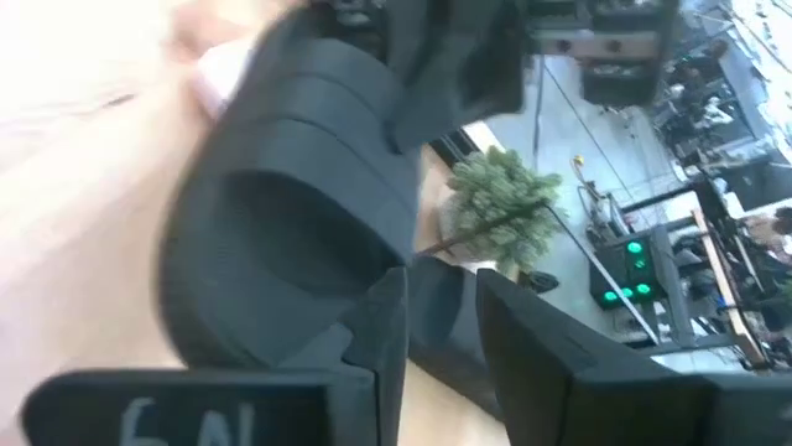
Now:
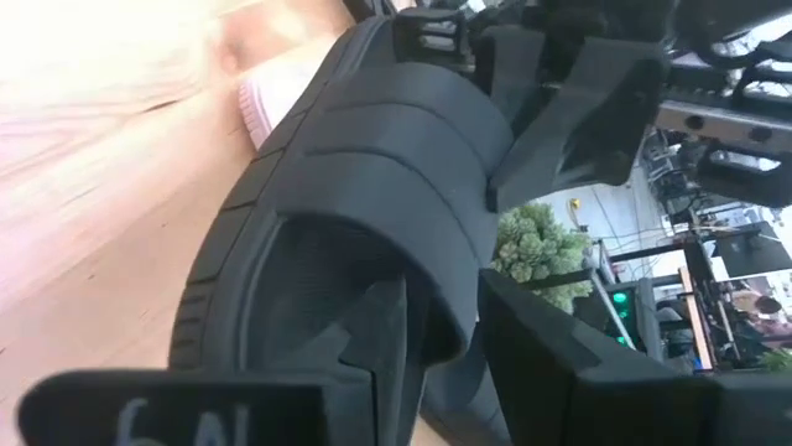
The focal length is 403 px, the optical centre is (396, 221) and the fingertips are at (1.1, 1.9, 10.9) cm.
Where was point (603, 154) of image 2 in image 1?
[492, 88]
